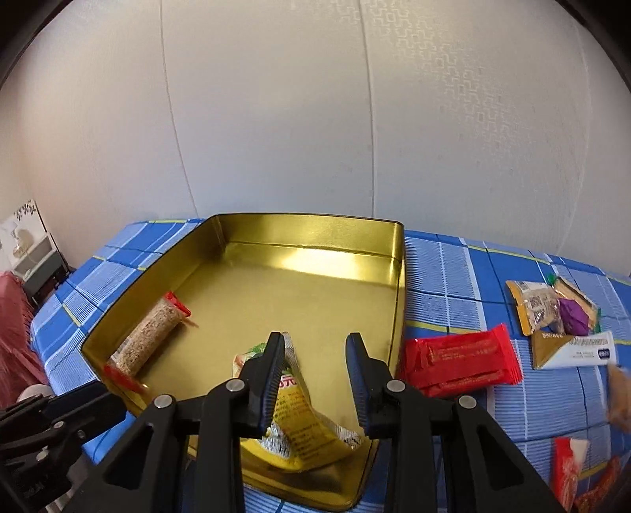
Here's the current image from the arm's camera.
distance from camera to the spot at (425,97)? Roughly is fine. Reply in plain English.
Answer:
The depth of the spot at (425,97) is 24 centimetres.
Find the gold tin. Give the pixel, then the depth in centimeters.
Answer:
(315,229), 30 centimetres
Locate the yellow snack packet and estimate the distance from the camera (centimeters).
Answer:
(299,418), 12 centimetres
